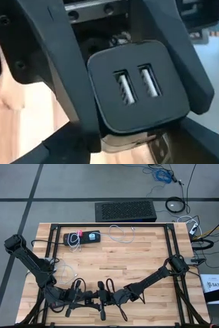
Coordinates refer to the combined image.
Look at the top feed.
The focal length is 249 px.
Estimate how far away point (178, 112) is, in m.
0.083
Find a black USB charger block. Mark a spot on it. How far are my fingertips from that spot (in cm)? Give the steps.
Where the fingertips would meet: pixel (131, 125), depth ≈ 11.0 cm
Black USB charger block: pixel (137, 95), depth ≈ 8.2 cm
Forward = object depth - fingertip depth = 8.2 - 11.0 = -2.8 cm
Right of the fingertips ≈ -0.1 cm
Down from the fingertips ≈ -1.5 cm
Distance = √(forward² + right² + down²) = √((-2.8)² + (-0.1)² + (-1.5)²) = 3.2 cm
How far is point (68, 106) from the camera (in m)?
0.082
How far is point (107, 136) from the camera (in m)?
0.080
